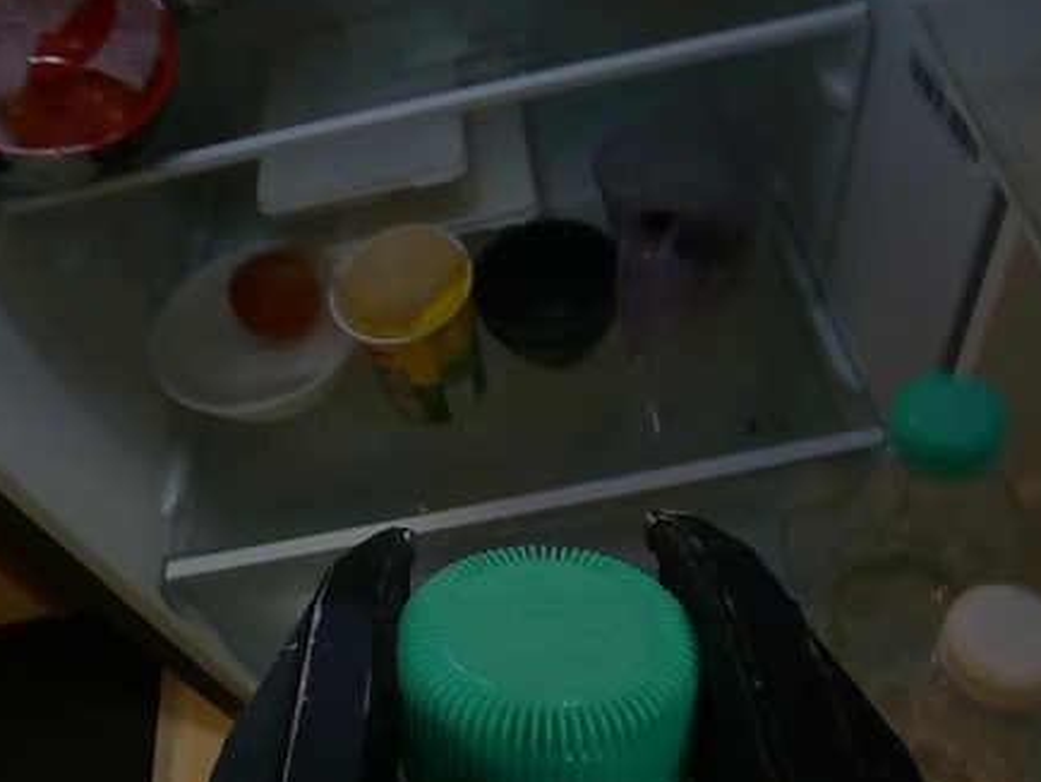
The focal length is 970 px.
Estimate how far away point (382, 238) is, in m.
0.572
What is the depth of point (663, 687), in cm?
7.9
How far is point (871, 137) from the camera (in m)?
0.475
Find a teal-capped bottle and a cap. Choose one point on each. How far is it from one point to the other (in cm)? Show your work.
Teal-capped bottle: at (548, 658), depth ≈ 8.2 cm
Cap: at (1006, 644), depth ≈ 25.0 cm
Offset in the image plane ≈ 14.5 cm
Depth offset = 25.0 − 8.2 = 16.8 cm
Straight-line distance = √(offset in the image plane² + depth offset²) = √(14.5² + 16.8²) = 22.2 cm
